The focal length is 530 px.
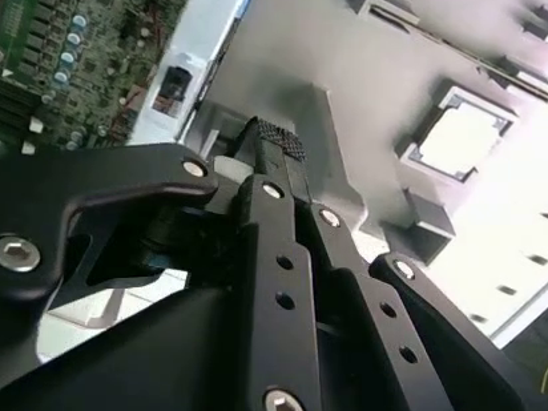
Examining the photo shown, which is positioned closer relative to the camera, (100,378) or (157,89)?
(100,378)

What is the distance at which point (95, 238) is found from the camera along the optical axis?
9.6 cm

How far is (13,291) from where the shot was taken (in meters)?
0.066

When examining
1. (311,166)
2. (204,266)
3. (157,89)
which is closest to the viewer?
(204,266)

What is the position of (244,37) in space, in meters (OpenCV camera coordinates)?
(-0.020, -0.111, 0.344)

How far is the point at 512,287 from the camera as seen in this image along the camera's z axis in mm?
486

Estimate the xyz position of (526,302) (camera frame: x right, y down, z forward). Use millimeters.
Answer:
(227, 87, 497)

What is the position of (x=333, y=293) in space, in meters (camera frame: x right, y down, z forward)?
(0.012, 0.017, 0.107)

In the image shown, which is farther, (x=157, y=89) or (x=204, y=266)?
(x=157, y=89)

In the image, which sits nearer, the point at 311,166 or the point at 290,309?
the point at 290,309

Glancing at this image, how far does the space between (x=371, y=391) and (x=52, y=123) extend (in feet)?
1.083

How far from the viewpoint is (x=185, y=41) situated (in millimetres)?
181

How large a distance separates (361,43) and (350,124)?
0.059 meters

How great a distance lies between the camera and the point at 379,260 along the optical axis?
127 millimetres

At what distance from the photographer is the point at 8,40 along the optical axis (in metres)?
0.324

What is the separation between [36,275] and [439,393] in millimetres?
63

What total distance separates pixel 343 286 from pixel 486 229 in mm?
379

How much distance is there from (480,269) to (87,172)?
43.9 centimetres

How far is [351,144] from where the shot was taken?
0.391 meters

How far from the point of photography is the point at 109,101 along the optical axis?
353 mm

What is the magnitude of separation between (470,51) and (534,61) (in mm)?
44

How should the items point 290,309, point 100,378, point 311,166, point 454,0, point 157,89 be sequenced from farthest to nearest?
point 454,0 → point 311,166 → point 157,89 → point 290,309 → point 100,378

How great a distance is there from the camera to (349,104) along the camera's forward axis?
37.3cm
